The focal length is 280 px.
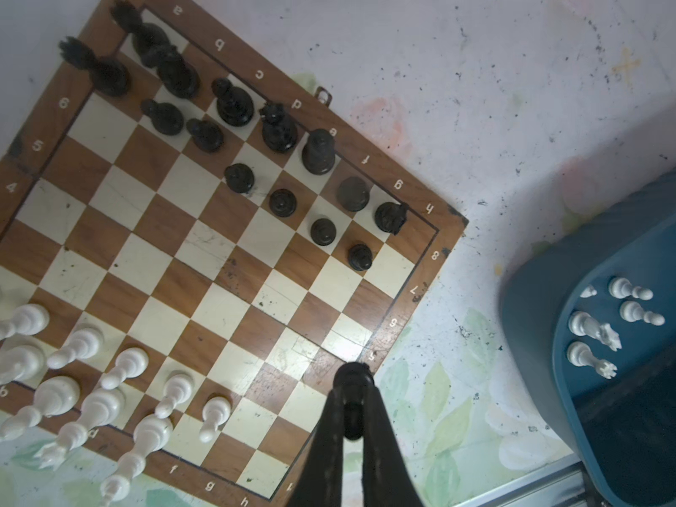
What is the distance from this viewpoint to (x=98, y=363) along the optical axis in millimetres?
177

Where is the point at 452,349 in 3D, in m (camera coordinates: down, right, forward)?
(0.068, 0.088, 0.215)

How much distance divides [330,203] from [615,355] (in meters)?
0.263

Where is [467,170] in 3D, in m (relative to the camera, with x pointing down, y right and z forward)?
(-0.056, 0.094, 0.197)

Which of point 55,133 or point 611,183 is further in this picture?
point 611,183

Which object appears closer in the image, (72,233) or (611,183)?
(72,233)

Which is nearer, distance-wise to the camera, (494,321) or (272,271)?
(272,271)

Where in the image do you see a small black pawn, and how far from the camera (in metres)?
[354,382], 0.099 metres

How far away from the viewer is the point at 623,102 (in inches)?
7.91

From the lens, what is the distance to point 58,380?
0.171m

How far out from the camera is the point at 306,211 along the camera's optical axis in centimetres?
17.6

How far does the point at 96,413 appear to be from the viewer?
170 millimetres

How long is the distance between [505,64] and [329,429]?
235 mm

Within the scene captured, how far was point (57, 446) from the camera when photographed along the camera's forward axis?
144 millimetres

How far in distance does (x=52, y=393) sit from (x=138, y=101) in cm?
15.7

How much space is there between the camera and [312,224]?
0.173 metres

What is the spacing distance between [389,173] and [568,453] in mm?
272

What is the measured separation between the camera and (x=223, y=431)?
190 millimetres
